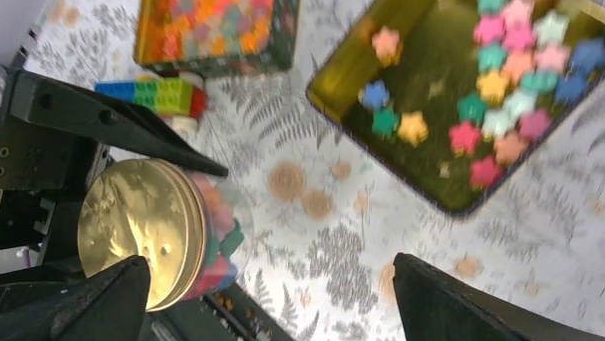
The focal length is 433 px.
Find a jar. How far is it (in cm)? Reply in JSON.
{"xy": [142, 232], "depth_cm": 22.4}
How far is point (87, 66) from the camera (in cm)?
57.8
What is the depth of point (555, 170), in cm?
33.3
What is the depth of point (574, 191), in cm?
32.6
